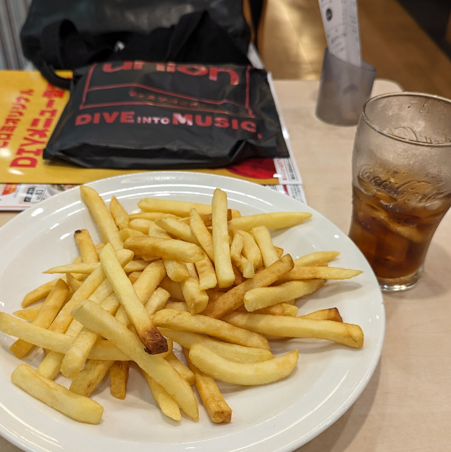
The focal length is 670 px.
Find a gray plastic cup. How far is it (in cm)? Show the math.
Pixel: (343, 90)
Endpoints: (335, 124), (348, 63)
Size in the image = √((348 − 335)² + (124 − 63)²) = 62 px
Real size ≈ 5.9 cm
Distance = focal length × real size ÷ size in the image = 670 × 5.9 ÷ 62 = 63.8 cm
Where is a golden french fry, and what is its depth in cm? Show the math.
Pixel: (298, 327)
Endpoints: (224, 317), (362, 335)
Size in the image = √((362 − 224)² + (335 − 317)²) = 139 px
Real size ≈ 8.5 cm
Distance = focal length × real size ÷ size in the image = 670 × 8.5 ÷ 139 = 41.0 cm
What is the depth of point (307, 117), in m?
0.649
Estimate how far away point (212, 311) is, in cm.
41.1
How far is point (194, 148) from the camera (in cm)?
56.5
